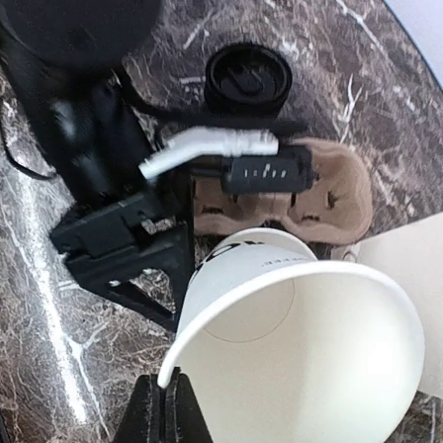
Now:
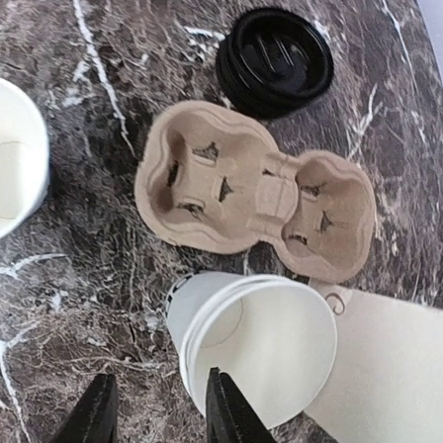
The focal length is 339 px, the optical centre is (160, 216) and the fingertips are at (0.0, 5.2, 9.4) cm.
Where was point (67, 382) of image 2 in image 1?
[136, 372]
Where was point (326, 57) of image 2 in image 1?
[284, 66]
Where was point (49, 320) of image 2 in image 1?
[116, 320]
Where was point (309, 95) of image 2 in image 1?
[277, 98]
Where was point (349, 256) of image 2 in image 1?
[356, 219]
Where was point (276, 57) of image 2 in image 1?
[249, 80]
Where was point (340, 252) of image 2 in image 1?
[348, 219]
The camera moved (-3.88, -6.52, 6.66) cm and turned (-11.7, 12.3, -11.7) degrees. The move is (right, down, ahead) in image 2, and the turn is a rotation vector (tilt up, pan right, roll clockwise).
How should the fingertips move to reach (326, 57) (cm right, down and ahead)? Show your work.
Match in image 1: (284, 66)
Lens distortion: too large to triangulate
Estimated depth ≈ 23.4 cm
Right of the camera ≈ 13.6 cm
Down from the camera ≈ -13.0 cm
Offset = (right, down, depth) - fingertips = (13.6, -13.0, 23.4) - (0.0, 5.2, 9.4) = (13.6, -18.2, 14.0) cm
Would closing now pinch that exact spot? no
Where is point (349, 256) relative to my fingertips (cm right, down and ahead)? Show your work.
Match in image 1: (356, 219)
Lens distortion: large, but it has little effect on this depth
Without the rotation = (356, 219) rotated by (11.7, -12.3, 11.7) degrees = (272, 182)
Parallax in x = 272 - 349 = -77 px
Pixels from centre = 272 - 160 = 112 px
Depth = (focal length * move right - pixels from centre * move ahead) / parallax = (339 * (-3.88) - 112 * 6.66) / (-77) = (-1315.32 - 745.92) / (-77) = -2061.24 / (-77) = 26.8 cm
Right of the camera ≈ 16.7 cm
Down from the camera ≈ 3.6 cm
Offset = (right, down, depth) - fingertips = (16.7, 3.6, 26.8) - (0.0, 5.2, 9.4) = (16.7, -1.6, 17.4) cm
Would closing now pinch that exact spot? no
